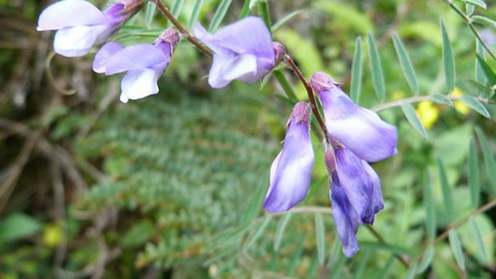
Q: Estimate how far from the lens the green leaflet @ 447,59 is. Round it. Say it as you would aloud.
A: eighteen centimetres
